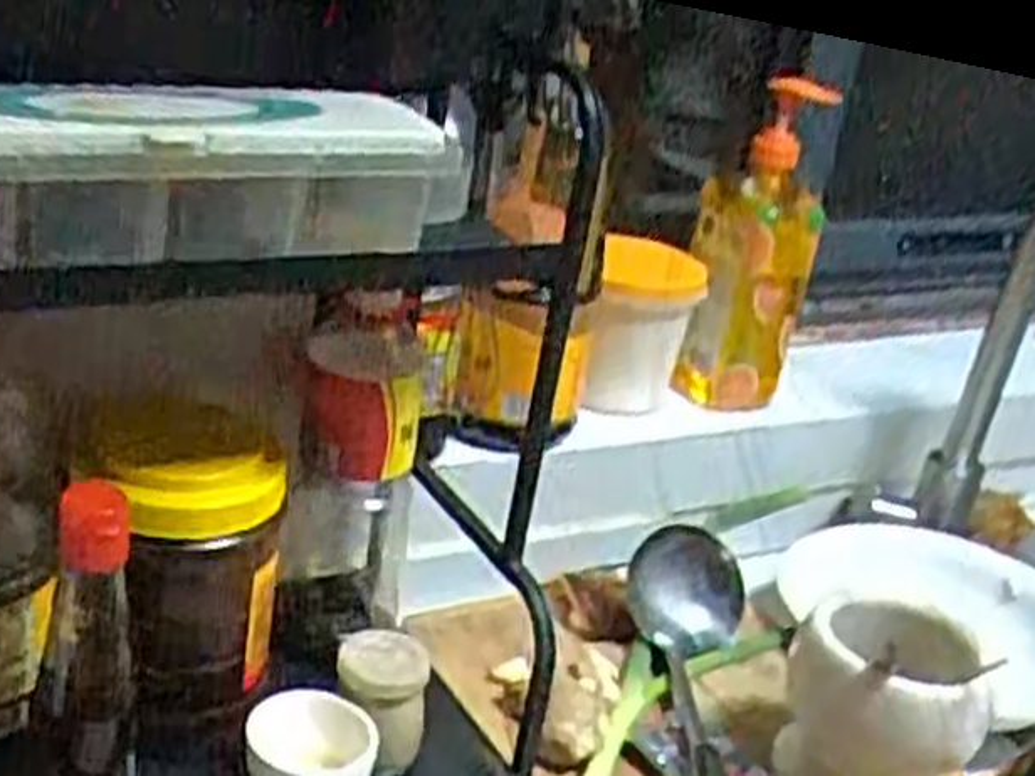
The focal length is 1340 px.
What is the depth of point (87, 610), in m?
0.67
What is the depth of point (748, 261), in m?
1.02
